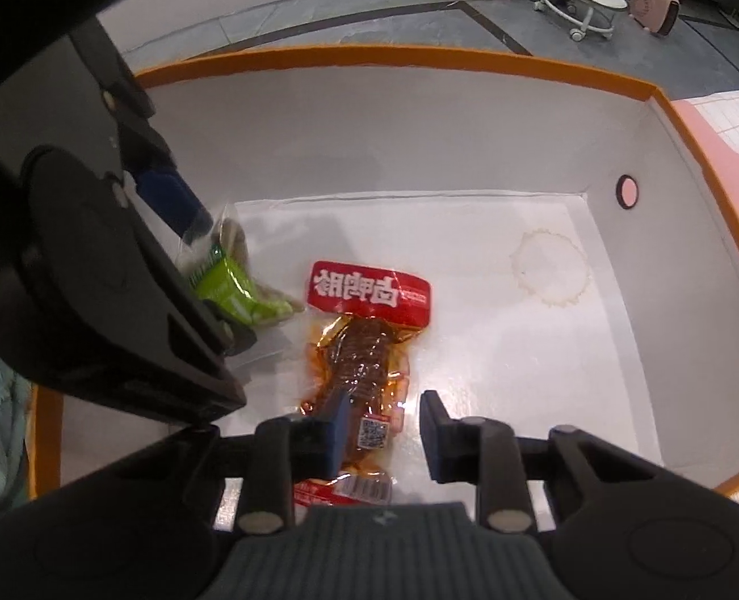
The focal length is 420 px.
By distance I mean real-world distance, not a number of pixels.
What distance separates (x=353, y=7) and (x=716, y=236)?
49.83 inches

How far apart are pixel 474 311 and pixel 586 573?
8.63 inches

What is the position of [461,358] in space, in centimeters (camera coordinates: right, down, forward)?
(5.4, 3.4, 24.4)

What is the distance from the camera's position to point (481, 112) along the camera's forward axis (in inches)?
8.75

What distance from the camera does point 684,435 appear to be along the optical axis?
191 millimetres

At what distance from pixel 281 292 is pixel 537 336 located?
0.157 metres

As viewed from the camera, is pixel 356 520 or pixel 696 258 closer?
pixel 356 520

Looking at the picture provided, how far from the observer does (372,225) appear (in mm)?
276

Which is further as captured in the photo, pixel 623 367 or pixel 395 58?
pixel 623 367

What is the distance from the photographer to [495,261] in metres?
0.271

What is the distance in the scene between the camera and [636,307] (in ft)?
0.800

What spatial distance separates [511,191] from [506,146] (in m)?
0.050

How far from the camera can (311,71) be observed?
18.6cm

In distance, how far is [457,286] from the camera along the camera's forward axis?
263 mm

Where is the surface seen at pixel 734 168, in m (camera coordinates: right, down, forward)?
(0.439, -0.161, 0.350)

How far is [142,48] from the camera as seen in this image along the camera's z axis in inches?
38.61

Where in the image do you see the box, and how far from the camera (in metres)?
(705, 295), 0.179 metres

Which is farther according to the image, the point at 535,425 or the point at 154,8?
the point at 154,8
